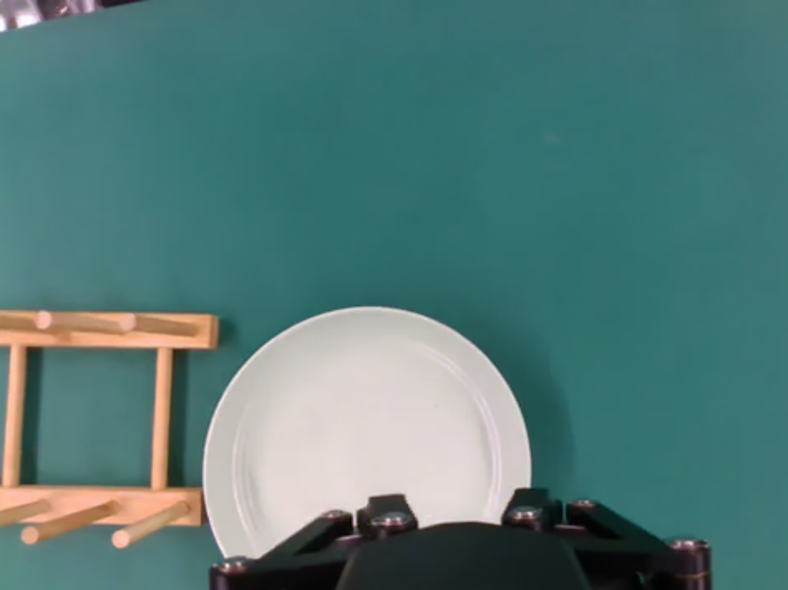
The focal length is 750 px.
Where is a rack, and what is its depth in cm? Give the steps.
Pixel: (156, 328)
Edges: (70, 531), (74, 313)
Size in the image = √((74 − 70)² + (531 − 313)²) = 218 px
Actual size ≈ 12.3 cm
Distance = focal length × actual size ÷ size in the image = 750 × 12.3 ÷ 218 = 42.3 cm
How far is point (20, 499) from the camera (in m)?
0.48
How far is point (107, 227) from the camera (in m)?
0.51
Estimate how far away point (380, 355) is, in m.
0.48
